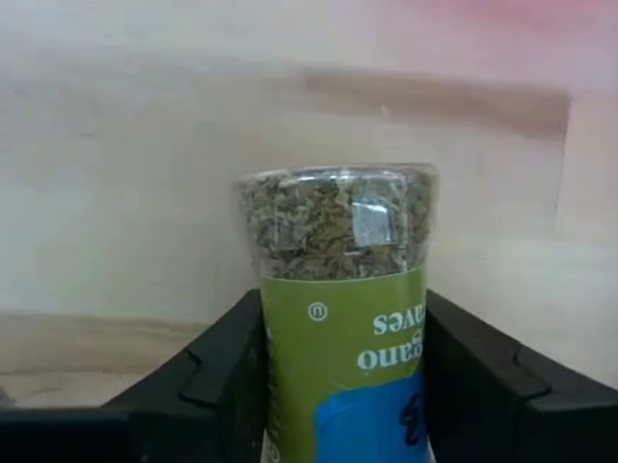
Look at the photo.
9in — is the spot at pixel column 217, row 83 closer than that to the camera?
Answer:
Yes
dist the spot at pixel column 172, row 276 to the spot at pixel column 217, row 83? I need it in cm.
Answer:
The distance is about 5.6cm.
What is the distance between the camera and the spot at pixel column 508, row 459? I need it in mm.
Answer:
That's 62mm.
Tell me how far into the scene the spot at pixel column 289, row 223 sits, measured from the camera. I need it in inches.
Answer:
Its depth is about 3.1in.
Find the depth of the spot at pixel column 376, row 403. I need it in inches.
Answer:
Roughly 3.2in.
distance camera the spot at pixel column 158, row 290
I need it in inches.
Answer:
It's 5.1in away.
